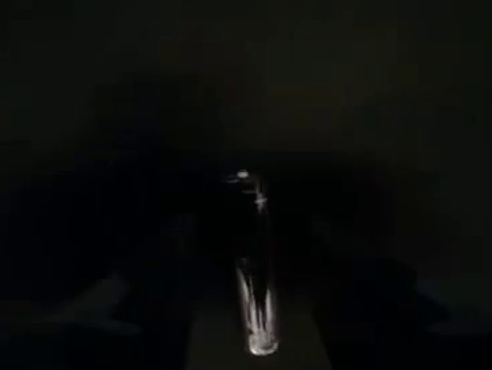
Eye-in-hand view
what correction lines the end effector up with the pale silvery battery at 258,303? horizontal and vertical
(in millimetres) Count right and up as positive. 3, -14
